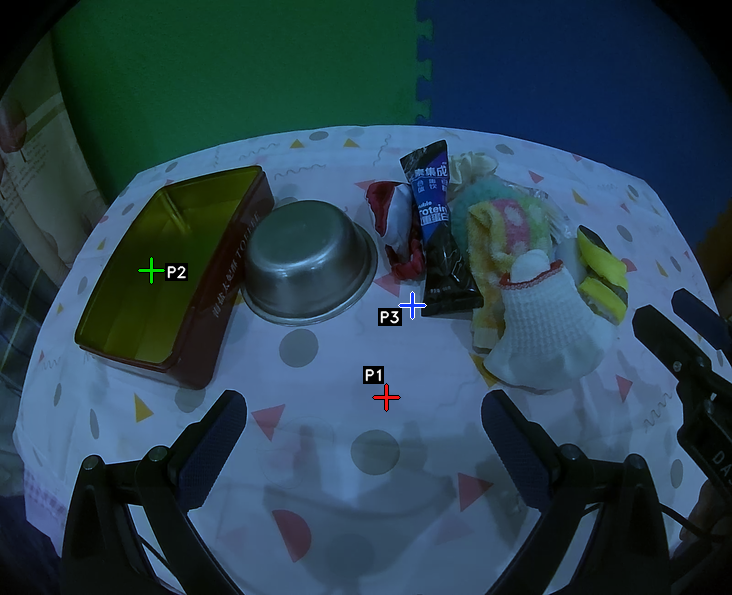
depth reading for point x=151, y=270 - 0.273 meters.
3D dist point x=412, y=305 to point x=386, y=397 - 0.077 meters.
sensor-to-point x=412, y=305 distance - 0.226 meters.
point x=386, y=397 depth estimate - 0.189 meters.
